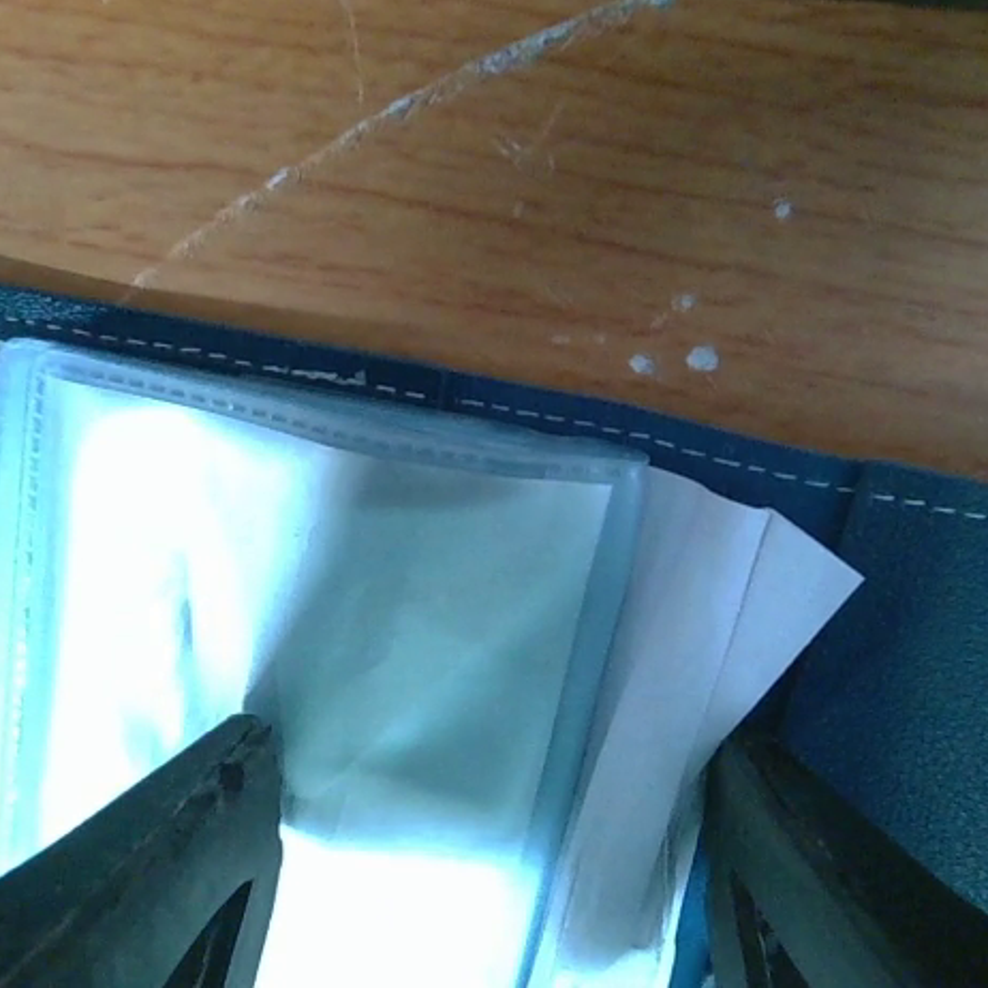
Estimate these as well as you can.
- Moving a pointer leftward across the image, is the sleeves at (300, 582) reached after the white slip at (760, 582)?
(A) yes
(B) no
- A
- Is it true that the white slip at (760, 582) is anywhere but the left half of the image?
(A) yes
(B) no
- A
- If a crop mistakenly cut the sleeves at (300, 582) out of the photo, which half was removed, right or left?
(A) left
(B) right
- A
